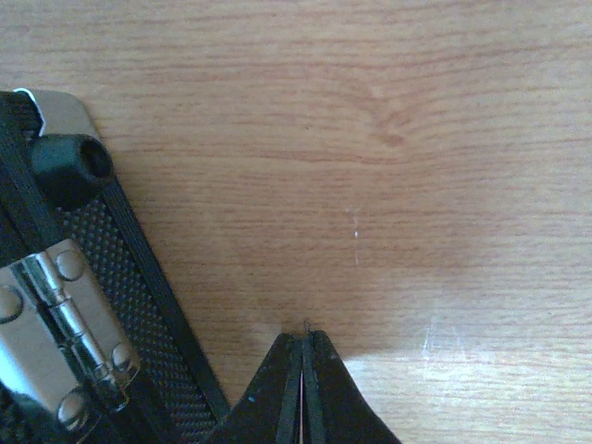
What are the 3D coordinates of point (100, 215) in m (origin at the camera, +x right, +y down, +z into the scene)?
(-0.043, -0.001, 0.079)

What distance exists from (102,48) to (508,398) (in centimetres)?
13.0

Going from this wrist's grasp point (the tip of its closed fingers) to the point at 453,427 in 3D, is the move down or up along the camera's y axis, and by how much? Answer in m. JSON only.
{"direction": "down", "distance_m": 0.022}

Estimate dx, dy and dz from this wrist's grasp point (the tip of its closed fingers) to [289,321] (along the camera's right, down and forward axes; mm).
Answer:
(-3, -7, 0)

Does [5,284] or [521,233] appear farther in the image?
[521,233]

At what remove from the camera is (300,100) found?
78 millimetres

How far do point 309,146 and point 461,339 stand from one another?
0.060m

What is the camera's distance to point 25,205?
2.43 inches

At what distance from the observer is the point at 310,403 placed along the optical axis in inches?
2.60

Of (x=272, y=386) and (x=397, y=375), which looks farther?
(x=397, y=375)

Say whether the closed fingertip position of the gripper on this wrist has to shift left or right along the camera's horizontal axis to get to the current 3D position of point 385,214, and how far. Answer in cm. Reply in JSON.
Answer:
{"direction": "right", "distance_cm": 1.9}

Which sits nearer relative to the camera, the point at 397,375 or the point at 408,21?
the point at 408,21

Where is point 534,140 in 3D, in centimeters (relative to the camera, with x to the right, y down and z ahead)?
(4.9, -1.7, 7.3)

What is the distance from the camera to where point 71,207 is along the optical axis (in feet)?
0.231

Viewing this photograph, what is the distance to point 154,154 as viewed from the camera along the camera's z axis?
0.087m

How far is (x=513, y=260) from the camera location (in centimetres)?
8.1

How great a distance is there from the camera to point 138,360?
2.84 inches

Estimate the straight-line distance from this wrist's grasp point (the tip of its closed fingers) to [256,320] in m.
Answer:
0.014

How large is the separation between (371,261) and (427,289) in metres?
0.015

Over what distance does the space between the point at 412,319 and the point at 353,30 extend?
0.067 m

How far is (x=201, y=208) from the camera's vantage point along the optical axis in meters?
0.090

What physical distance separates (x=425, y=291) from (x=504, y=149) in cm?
3.6

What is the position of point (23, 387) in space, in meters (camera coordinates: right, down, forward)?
(-0.043, 0.026, 0.056)

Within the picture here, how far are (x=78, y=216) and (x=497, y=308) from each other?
96 millimetres

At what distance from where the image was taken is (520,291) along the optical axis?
0.083 meters
